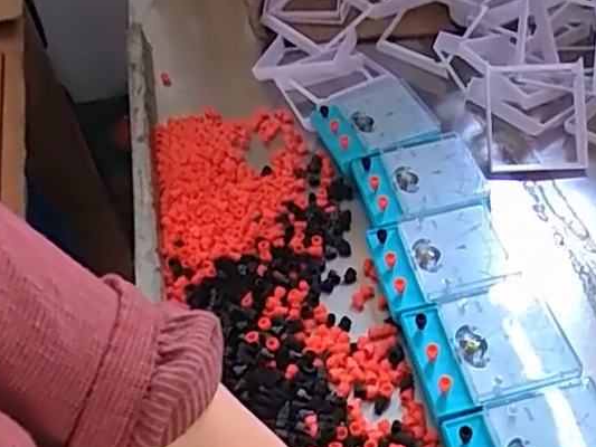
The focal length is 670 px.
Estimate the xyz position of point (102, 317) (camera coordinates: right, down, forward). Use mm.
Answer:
(-72, 36, 265)

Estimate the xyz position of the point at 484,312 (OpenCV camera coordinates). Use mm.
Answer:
(149, 71, 517)

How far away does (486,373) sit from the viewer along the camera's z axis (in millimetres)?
477

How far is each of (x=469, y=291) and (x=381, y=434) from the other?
0.14m

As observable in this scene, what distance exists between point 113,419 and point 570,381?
0.34 m

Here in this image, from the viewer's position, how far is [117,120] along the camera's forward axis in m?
2.11

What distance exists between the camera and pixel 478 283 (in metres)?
0.54

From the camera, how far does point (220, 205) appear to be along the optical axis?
27.54 inches

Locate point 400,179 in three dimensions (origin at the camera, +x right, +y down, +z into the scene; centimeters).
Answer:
(10.1, -4.3, 65.0)

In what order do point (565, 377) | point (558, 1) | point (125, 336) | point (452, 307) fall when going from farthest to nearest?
point (558, 1) → point (452, 307) → point (565, 377) → point (125, 336)

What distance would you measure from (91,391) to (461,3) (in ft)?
2.56

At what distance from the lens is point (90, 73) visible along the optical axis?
7.699ft

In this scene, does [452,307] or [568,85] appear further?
[568,85]

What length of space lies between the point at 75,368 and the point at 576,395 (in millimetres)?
350

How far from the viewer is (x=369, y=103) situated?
2.510 feet

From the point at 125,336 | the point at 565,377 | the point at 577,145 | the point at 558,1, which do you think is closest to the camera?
the point at 125,336

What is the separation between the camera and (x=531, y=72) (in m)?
0.73

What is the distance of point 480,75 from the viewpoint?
75.9 centimetres

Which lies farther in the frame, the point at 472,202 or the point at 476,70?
the point at 476,70

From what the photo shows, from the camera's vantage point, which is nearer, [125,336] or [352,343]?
[125,336]

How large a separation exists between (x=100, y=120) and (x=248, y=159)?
57.50 inches

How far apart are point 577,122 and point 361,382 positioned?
0.40 meters

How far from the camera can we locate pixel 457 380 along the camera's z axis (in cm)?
47.8
